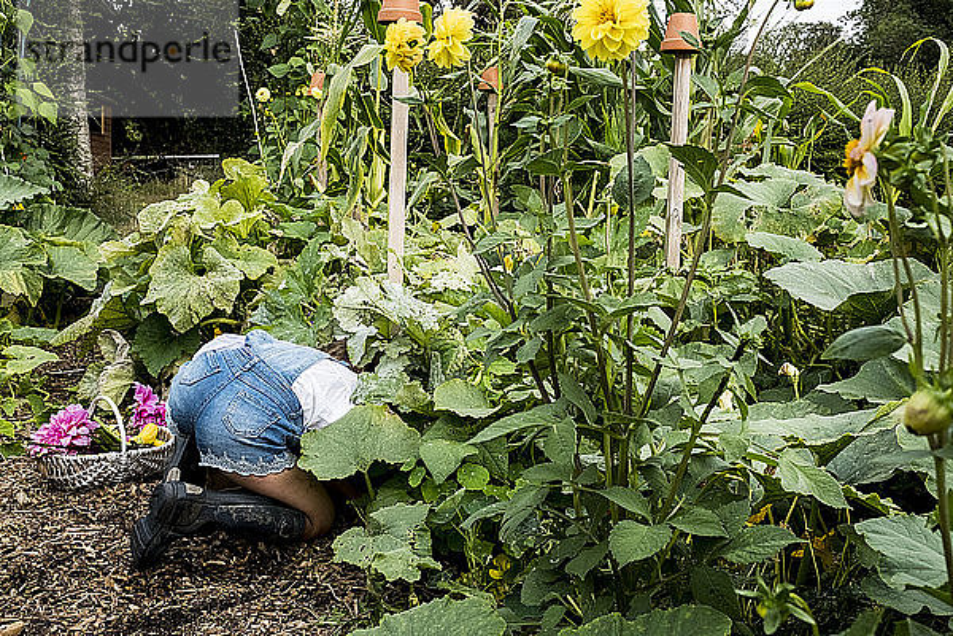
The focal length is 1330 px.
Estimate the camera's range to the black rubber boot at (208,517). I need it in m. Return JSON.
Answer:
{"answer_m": 2.96}
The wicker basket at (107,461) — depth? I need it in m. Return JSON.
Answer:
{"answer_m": 3.36}
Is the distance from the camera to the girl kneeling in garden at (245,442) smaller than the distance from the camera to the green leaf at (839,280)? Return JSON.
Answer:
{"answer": false}
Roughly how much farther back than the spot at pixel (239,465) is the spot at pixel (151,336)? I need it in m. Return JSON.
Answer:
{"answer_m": 0.82}
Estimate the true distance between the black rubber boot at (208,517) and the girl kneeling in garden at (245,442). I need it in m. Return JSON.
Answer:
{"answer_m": 0.18}
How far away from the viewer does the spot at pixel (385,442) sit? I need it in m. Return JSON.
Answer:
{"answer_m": 2.88}
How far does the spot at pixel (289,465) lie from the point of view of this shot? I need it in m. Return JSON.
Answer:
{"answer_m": 3.04}
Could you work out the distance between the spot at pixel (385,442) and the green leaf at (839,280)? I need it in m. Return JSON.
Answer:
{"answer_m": 1.04}
